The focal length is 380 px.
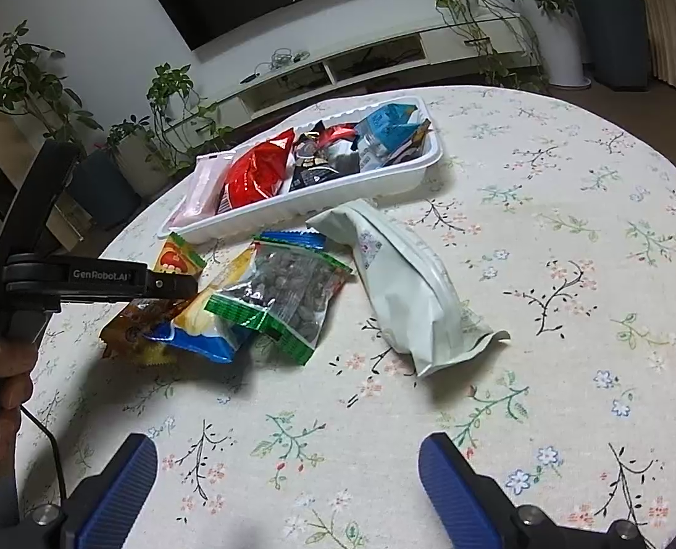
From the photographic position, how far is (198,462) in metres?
0.168

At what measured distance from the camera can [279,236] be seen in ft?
0.919

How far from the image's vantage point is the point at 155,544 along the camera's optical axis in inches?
5.23

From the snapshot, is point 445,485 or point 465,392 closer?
point 445,485

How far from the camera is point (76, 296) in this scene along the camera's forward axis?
0.178 m

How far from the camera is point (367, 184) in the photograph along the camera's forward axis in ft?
0.930

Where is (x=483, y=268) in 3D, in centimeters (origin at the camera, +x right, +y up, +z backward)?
(8.3, 0.6, -20.6)

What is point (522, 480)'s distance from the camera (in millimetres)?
114

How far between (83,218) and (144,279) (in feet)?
9.957

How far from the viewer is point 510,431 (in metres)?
0.131

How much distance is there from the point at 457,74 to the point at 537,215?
1.981m

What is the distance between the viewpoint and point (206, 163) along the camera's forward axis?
1.320 ft

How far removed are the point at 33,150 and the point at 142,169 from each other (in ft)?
4.088

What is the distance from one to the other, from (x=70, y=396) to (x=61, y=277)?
161 mm

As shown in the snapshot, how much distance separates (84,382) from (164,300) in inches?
5.13

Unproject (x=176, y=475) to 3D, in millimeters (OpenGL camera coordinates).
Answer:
(-83, -104, -165)

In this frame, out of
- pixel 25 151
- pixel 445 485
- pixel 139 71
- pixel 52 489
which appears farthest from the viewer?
pixel 25 151

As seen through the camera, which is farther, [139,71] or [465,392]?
[139,71]

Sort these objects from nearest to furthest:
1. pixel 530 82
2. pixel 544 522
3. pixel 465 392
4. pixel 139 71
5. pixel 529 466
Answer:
1. pixel 544 522
2. pixel 529 466
3. pixel 465 392
4. pixel 530 82
5. pixel 139 71

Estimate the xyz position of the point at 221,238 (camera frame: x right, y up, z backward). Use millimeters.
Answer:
(-112, 37, -356)

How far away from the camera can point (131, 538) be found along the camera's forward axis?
0.453ft

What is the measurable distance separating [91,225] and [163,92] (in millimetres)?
1402

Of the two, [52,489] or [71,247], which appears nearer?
[52,489]
